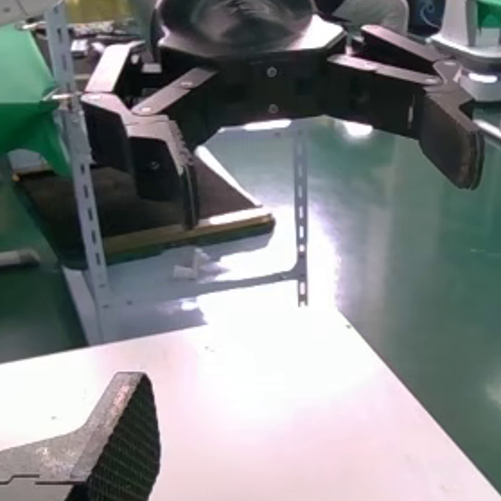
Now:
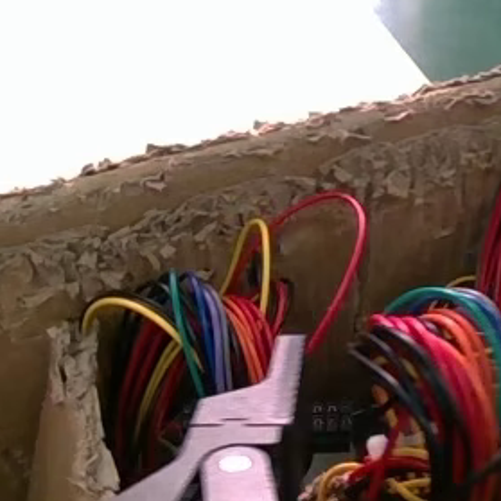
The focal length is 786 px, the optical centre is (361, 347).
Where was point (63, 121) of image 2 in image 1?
[177, 473]
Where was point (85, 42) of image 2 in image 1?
[184, 405]
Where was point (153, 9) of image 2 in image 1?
[232, 378]
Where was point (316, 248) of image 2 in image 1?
out of view
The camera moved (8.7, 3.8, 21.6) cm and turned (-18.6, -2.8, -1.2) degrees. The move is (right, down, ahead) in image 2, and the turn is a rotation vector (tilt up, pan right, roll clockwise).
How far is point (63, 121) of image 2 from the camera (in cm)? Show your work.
Match in image 1: (177, 473)
Lens distortion: small
With the camera's turn undone = (177, 473) rotated by (18.6, 2.8, 1.2) degrees = (217, 212)
Disparity in x = 217 - 63 = 154 px
Pixels from centre = 217 - 361 = -144 px
Depth = (focal length * move right - pixels from centre * move ahead) / disparity = (786 * 8.7 - (-144) * 21.6) / 154 = (6838.2 - (-3110.4)) / 154 = 9948.6 / 154 = 64.6 cm
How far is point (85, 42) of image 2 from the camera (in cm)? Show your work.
Match in image 1: (184, 405)
Lens distortion: small
With the camera's turn undone = (184, 405) rotated by (18.6, 2.8, 1.2) degrees = (221, 143)
Disparity in x = 221 - 85 = 136 px
Pixels from centre = 221 - 361 = -140 px
Depth = (focal length * move right - pixels from centre * move ahead) / disparity = (786 * 8.7 - (-140) * 21.6) / 136 = (6838.2 - (-3024)) / 136 = 9862.2 / 136 = 72.5 cm
